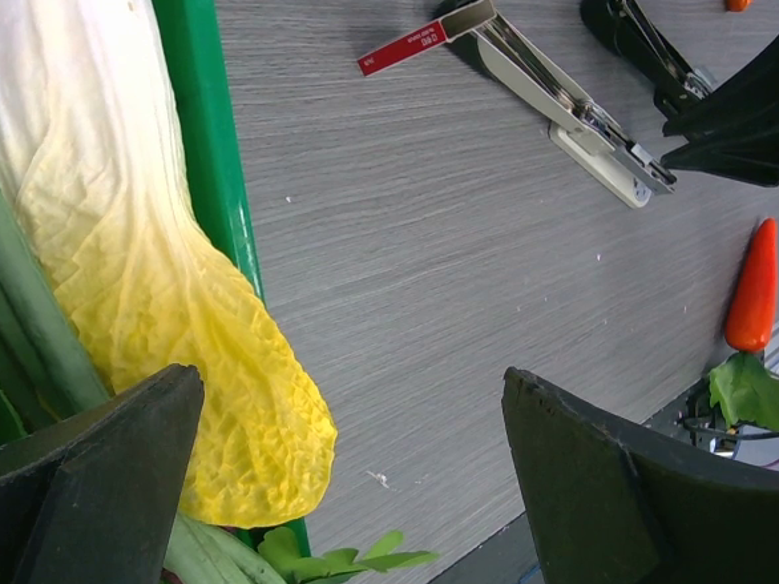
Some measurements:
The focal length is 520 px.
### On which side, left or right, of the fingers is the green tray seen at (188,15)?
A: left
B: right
A

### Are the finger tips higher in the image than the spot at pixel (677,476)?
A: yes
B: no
A

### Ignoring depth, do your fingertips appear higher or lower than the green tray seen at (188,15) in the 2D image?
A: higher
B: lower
B

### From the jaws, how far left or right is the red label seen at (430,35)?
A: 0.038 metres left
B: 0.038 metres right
B

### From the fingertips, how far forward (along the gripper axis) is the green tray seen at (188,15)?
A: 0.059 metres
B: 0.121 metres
B

